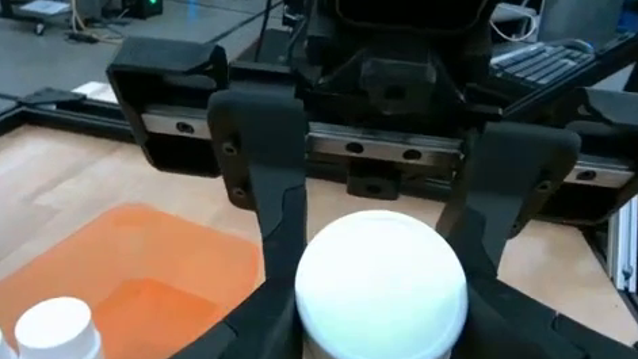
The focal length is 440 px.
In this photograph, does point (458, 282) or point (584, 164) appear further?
point (584, 164)

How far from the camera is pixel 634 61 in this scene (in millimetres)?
440

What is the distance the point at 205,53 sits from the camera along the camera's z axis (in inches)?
5.60

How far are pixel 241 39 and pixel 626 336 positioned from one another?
13.940ft

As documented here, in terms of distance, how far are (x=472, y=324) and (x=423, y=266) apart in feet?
0.055

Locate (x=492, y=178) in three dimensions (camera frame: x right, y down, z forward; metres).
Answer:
(0.051, 0.000, 0.129)

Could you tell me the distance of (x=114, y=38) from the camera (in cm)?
383.2

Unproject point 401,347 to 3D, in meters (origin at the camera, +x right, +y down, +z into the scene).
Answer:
(0.017, 0.034, 0.087)

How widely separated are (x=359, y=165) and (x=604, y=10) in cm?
181.3

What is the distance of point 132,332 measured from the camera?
12.64 inches

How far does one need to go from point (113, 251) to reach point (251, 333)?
321 mm

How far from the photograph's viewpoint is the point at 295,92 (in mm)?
144

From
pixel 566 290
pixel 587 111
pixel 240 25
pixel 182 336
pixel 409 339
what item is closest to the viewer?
pixel 409 339

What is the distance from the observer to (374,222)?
10.3cm

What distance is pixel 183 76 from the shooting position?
0.139 meters

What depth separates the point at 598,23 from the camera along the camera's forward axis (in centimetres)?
152.9

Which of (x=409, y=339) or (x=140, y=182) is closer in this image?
(x=409, y=339)

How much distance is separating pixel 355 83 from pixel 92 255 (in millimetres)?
282

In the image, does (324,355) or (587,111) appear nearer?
(324,355)

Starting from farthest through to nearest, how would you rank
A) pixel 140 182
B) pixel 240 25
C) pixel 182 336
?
1. pixel 240 25
2. pixel 140 182
3. pixel 182 336

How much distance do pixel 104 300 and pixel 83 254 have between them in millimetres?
43

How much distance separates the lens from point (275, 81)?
0.460 ft

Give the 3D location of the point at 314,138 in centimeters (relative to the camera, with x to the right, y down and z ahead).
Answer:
(-0.1, -1.4, 14.9)
